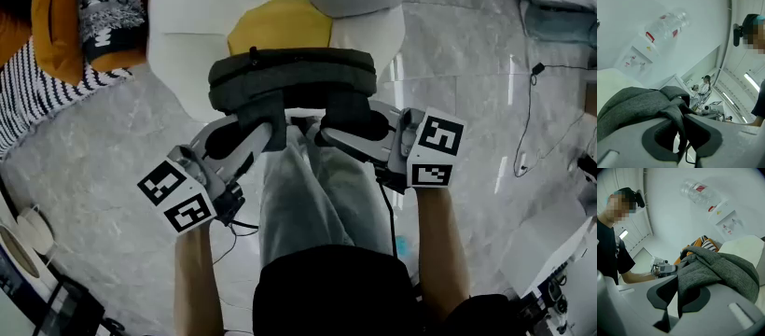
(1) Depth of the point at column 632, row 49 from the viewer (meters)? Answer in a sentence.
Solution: Looking through the camera, the point at column 632, row 49 is about 0.372 meters away.
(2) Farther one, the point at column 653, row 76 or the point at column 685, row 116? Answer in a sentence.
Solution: Seen from the camera, of the point at column 653, row 76 and the point at column 685, row 116 the further one is the point at column 653, row 76.
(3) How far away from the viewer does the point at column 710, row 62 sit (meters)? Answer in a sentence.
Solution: Relative to the camera, the point at column 710, row 62 sits at a depth of 2.287 meters.
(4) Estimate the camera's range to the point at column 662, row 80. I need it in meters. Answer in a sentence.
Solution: The scene depth at the point at column 662, row 80 is 1.260 meters.
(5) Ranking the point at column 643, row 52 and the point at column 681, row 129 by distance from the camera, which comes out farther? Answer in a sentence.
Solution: Measured from the camera, the farther of the point at column 643, row 52 and the point at column 681, row 129 is the point at column 643, row 52.
